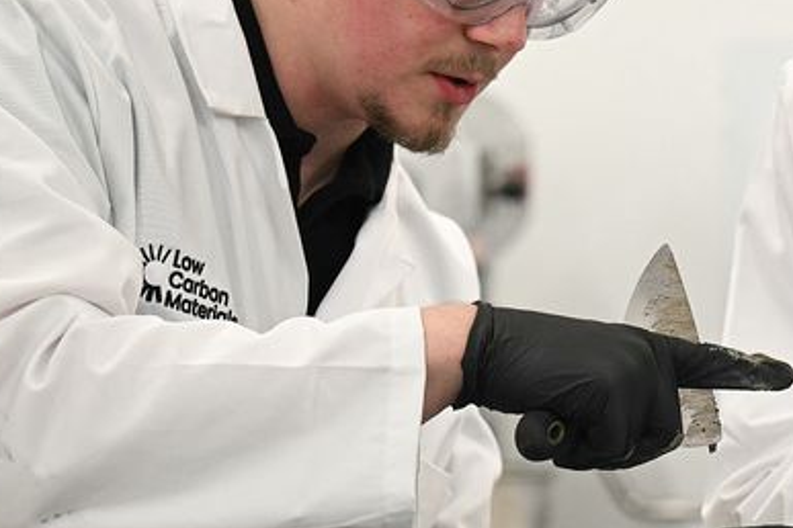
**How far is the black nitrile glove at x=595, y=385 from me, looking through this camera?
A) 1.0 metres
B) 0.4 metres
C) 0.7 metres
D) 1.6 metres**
D

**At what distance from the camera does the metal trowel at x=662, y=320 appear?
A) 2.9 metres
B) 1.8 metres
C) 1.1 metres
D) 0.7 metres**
B

